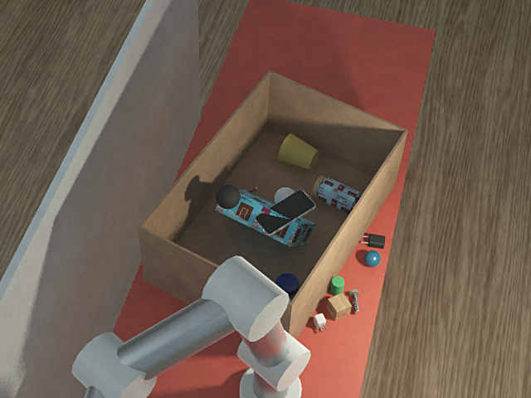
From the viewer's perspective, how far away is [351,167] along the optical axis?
8.338 feet

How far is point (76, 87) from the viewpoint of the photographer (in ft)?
11.830

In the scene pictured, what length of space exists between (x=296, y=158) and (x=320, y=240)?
242 mm

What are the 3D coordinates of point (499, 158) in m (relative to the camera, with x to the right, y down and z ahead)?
(0.868, -0.149, 3.466)

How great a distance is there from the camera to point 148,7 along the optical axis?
8.371ft

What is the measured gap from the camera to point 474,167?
135.18 inches

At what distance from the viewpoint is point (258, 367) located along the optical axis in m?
1.938

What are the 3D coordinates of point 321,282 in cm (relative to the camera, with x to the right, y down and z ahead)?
(13.1, 19.5, 218.3)

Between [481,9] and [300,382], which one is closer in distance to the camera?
[300,382]

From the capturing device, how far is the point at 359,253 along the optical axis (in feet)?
7.772

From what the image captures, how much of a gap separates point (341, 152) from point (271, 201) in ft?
0.786

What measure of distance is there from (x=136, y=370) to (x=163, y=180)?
1.542 metres

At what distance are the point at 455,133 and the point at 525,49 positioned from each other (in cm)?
59.4

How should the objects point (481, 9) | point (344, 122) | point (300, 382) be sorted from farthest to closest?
point (481, 9) → point (344, 122) → point (300, 382)

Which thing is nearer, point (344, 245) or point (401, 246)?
point (344, 245)

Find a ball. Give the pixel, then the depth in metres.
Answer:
(227, 196), 2.216 metres

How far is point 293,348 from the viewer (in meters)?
1.926

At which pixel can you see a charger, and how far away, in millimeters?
(375, 240), 2367 millimeters

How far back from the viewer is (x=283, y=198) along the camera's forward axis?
233.5cm
